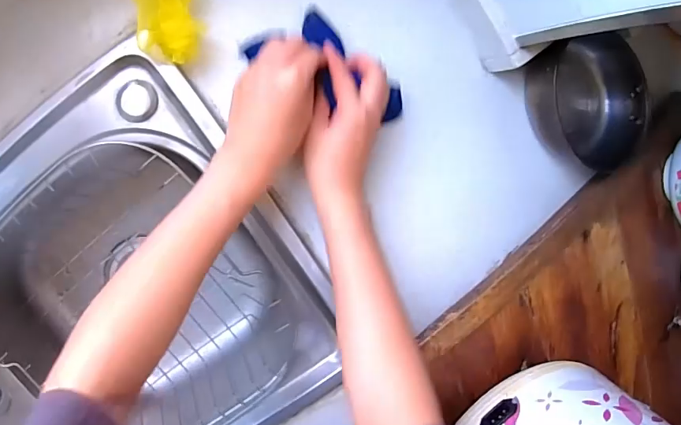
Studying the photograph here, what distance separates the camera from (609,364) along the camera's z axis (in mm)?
526

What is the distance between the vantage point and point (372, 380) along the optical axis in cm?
34.2

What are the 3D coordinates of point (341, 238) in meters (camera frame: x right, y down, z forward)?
(0.001, 0.021, 0.383)

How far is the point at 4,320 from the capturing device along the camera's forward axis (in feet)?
1.384

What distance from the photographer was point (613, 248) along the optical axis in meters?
0.497

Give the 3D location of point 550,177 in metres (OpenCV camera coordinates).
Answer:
(0.242, -0.044, 0.518)

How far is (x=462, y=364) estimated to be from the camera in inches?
17.96

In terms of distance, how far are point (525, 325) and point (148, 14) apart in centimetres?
46.3

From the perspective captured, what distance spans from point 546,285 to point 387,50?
28.3 centimetres

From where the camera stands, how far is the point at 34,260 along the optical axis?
49.3cm

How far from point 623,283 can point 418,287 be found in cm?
27.0

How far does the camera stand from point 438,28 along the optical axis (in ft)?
1.470

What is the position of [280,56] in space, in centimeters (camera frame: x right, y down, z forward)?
(-4.4, -12.3, 36.4)

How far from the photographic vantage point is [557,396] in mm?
390

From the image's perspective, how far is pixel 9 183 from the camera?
1.228 ft
